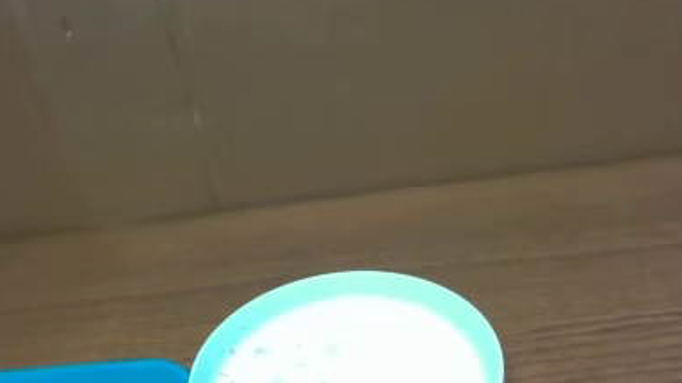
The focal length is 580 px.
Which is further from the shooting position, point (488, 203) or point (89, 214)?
point (89, 214)

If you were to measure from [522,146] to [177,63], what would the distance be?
0.362 meters

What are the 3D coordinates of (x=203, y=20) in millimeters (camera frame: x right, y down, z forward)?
(-133, -165, 559)

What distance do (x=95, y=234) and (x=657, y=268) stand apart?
560 millimetres

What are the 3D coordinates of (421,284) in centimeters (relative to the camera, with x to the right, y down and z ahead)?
(5.5, 6.4, 40.1)

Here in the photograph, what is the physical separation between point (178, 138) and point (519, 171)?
362mm

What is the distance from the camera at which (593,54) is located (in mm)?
567

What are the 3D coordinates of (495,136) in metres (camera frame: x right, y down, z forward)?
(0.157, -0.056, 0.605)

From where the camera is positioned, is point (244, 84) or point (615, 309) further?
point (244, 84)

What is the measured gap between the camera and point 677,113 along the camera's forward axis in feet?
1.939

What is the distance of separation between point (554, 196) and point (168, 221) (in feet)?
1.345

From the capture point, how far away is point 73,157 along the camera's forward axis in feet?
2.047

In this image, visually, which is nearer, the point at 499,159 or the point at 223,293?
the point at 223,293

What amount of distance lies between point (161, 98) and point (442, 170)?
30.4 cm

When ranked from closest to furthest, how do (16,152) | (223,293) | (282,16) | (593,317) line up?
(593,317), (223,293), (282,16), (16,152)

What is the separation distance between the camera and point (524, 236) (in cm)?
50.2

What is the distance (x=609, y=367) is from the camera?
0.348 metres

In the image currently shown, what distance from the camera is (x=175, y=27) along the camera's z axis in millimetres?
562

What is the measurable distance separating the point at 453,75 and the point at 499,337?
283 millimetres

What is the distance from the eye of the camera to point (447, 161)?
61.8cm

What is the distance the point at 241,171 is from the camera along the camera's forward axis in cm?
62.9

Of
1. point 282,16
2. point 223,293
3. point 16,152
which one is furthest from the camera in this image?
point 16,152

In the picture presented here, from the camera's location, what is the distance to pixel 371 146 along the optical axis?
61.3 cm
